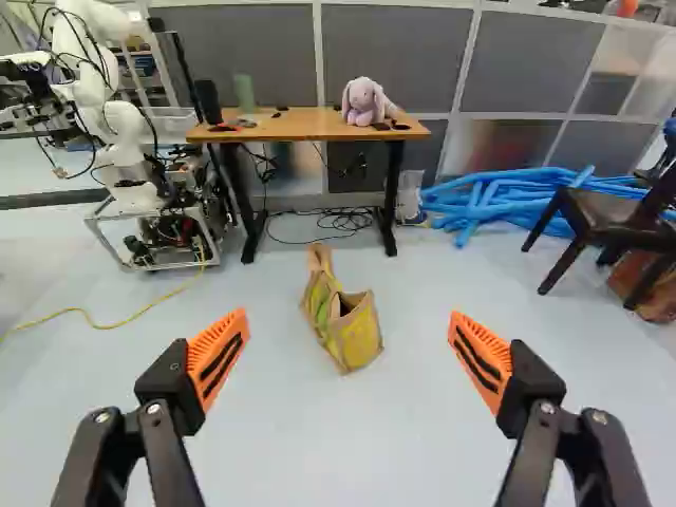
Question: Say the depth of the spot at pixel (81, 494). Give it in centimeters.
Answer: 7.5 centimeters

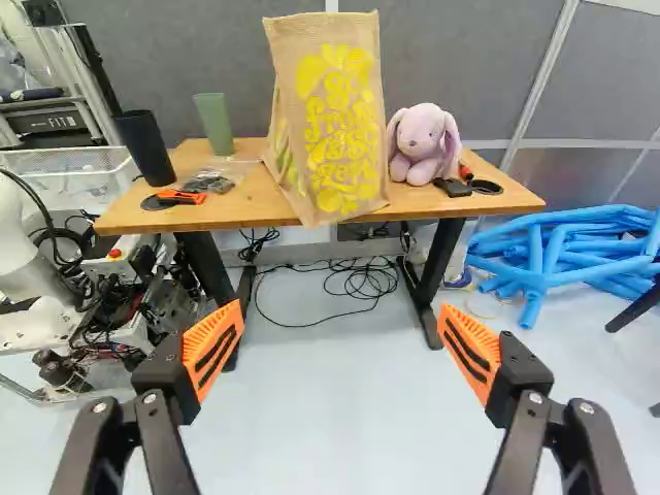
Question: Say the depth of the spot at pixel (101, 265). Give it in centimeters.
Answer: 70.6 centimeters

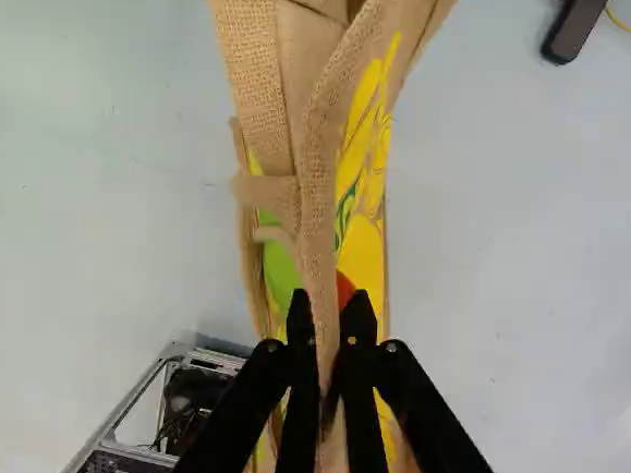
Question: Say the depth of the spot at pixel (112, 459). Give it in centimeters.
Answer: 42.2 centimeters

